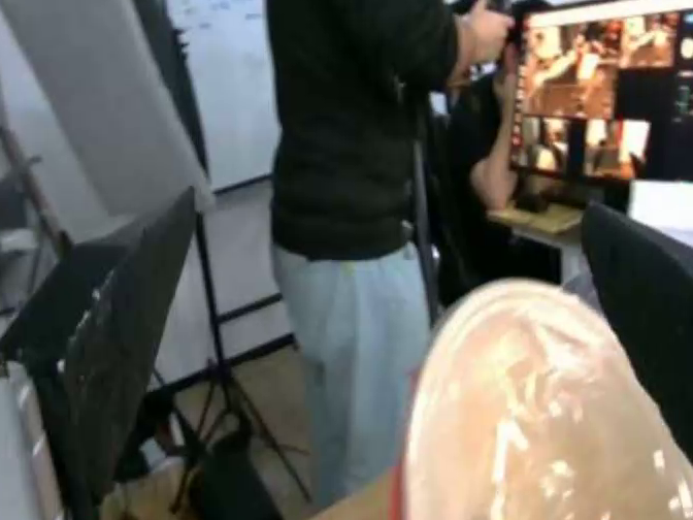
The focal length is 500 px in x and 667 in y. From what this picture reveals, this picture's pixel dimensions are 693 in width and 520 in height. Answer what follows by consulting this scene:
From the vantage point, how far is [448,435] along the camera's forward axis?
0.904 feet

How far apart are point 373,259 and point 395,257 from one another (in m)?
0.051

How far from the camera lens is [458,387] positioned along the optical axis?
0.949ft

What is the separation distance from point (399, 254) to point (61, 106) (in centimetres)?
109.5

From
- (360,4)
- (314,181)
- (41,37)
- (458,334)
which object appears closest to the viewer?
(458,334)

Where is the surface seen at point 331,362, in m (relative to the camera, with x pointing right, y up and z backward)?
(-0.033, -0.168, -1.115)

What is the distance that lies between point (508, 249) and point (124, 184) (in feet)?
4.275

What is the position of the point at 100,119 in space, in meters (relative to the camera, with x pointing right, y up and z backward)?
(-0.727, 0.313, -1.462)

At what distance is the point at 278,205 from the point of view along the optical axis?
1.139m

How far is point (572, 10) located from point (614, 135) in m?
0.323

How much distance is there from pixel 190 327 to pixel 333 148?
1.938 meters

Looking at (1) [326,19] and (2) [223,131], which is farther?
(2) [223,131]

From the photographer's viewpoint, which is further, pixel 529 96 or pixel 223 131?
pixel 223 131

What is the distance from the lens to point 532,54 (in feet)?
5.138

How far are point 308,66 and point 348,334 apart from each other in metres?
0.431

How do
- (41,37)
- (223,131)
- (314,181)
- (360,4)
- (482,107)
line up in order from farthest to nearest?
(223,131)
(482,107)
(41,37)
(314,181)
(360,4)

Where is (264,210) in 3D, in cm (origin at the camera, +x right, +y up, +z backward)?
(-44.8, 20.4, -274.1)

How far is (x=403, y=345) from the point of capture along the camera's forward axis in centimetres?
110.6

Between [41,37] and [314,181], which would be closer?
[314,181]

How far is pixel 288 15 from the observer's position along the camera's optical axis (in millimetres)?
1007

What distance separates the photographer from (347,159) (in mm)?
1048

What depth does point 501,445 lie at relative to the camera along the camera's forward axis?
29.5 cm

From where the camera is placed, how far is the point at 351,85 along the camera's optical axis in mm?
1021
